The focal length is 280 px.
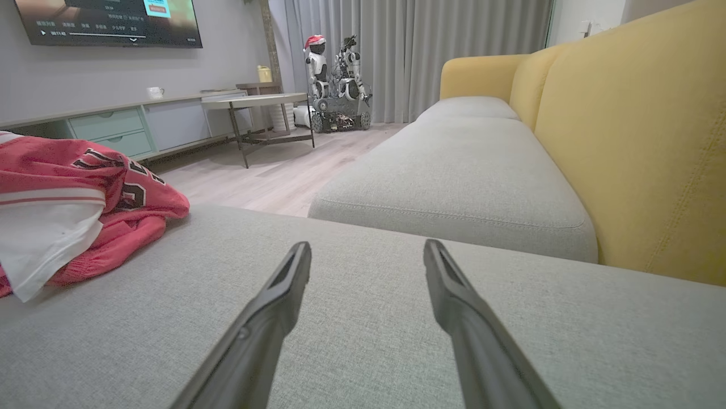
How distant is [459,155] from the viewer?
0.705 metres

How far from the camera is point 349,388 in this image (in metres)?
0.178

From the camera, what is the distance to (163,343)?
220mm

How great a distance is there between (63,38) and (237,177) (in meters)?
1.323

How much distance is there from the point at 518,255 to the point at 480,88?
2563mm

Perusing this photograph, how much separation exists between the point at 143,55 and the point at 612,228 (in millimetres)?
2986

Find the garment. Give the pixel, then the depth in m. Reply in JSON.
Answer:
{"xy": [68, 211], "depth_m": 0.300}

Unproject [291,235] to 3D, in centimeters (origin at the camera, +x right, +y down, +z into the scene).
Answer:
(-9.9, 1.1, 38.2)

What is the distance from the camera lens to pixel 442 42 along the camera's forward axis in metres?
3.102

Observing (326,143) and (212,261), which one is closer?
(212,261)

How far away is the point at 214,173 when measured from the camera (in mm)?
1997

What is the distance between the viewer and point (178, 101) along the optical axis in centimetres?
207.3

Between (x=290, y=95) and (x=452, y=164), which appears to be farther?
(x=290, y=95)

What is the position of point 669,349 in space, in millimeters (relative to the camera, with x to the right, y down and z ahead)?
(221, 88, 189)

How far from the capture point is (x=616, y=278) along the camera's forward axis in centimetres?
27.7

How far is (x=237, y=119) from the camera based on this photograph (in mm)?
2704

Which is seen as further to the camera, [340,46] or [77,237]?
[340,46]

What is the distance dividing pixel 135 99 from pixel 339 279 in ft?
8.871
